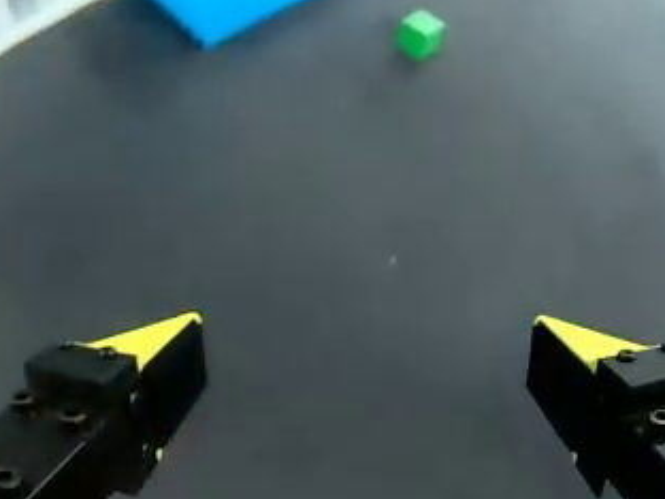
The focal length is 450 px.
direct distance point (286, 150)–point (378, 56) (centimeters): 13.5
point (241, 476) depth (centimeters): 22.8
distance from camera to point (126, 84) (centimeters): 33.1
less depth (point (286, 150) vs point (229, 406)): point (229, 406)
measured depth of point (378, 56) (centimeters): 37.3
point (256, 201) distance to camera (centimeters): 30.0
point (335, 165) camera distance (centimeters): 32.0
